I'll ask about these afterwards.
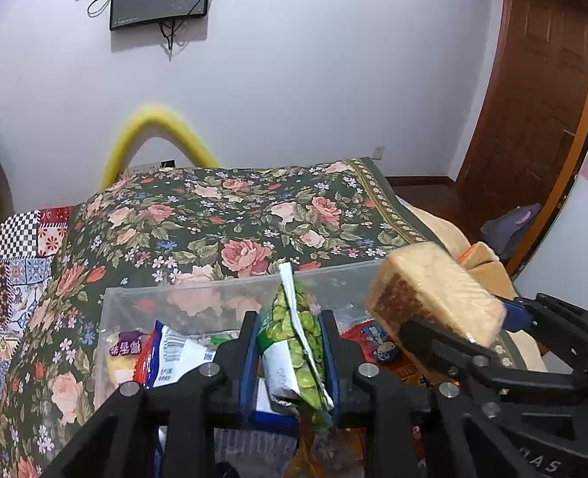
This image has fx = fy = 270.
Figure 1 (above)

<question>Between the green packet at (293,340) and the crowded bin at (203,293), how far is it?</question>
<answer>10.3 cm</answer>
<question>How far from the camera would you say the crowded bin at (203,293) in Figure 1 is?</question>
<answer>17.7 cm</answer>
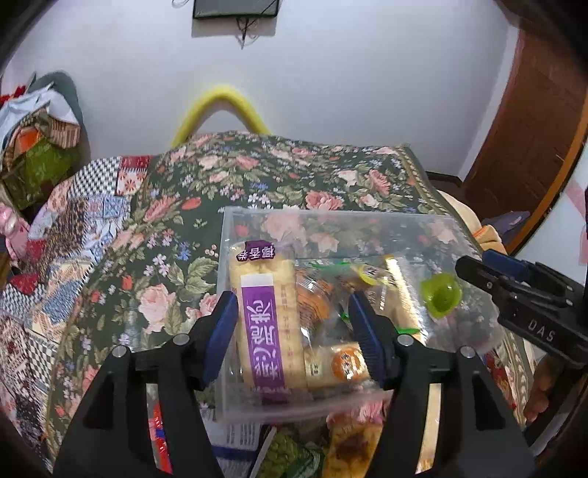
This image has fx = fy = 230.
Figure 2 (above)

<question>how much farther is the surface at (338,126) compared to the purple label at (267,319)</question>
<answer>111.6 cm</answer>
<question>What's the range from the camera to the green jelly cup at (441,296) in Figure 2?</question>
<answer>19.2 cm</answer>
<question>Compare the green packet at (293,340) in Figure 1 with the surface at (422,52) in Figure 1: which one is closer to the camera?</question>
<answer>the green packet at (293,340) in Figure 1</answer>
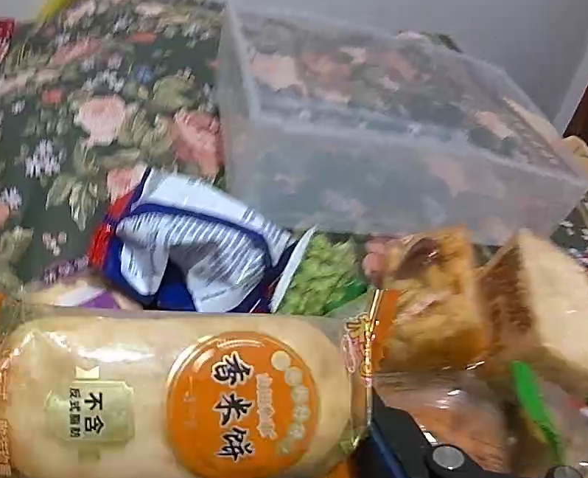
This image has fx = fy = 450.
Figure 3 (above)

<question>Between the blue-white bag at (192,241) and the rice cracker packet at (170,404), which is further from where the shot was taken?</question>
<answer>the blue-white bag</answer>
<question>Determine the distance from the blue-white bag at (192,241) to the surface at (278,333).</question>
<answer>10.4 cm</answer>
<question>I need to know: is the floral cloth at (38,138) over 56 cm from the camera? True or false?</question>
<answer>false</answer>
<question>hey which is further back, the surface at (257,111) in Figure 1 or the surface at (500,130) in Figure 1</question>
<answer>the surface at (500,130) in Figure 1</answer>
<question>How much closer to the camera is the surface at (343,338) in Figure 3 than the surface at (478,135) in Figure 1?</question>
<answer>150.5 cm</answer>
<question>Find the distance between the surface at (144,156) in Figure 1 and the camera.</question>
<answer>106.3 cm</answer>
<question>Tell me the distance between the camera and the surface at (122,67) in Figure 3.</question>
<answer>32.6 cm</answer>
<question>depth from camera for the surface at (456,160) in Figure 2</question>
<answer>162.8 cm</answer>
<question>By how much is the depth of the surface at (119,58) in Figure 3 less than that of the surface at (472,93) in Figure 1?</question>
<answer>113.7 cm</answer>
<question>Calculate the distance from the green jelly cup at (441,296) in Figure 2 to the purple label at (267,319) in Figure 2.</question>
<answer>17.8 cm</answer>
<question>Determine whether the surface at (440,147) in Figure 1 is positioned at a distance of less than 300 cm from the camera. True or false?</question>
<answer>true</answer>
